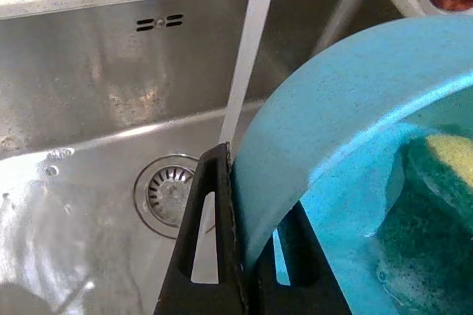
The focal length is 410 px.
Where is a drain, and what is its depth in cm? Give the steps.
Location: (161, 187)
Edges: (151, 229), (170, 155)
Span in pixels = √((170 - 151)² + (229 - 155)²) = 76 px
Real span ≈ 9.9 cm
Distance = focal length · real span / span in pixels = 410 · 9.9 / 76 = 53.4 cm
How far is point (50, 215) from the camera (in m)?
0.470
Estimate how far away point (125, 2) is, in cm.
39.0
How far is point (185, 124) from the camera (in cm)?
55.4
